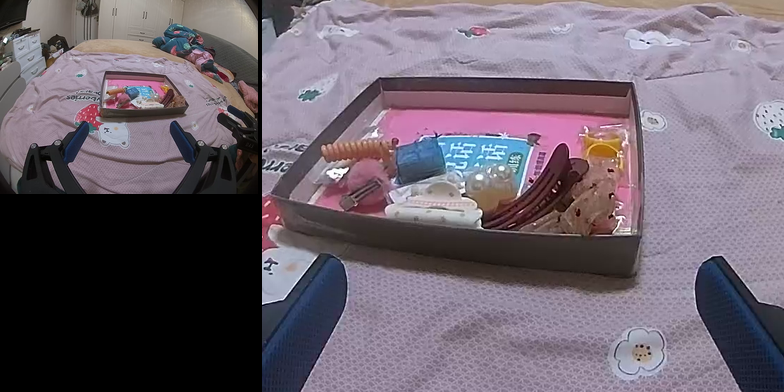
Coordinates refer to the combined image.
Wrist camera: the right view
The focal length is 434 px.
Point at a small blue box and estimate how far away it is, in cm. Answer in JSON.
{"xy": [420, 162], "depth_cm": 38.1}
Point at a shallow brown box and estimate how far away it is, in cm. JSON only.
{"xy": [455, 241], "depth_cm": 29.7}
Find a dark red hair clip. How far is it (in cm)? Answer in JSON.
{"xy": [540, 189], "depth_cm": 32.8}
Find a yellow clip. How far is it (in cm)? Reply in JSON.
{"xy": [605, 144], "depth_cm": 38.9}
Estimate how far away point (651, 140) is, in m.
0.414
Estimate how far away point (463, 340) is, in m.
0.246
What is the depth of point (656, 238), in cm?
30.8
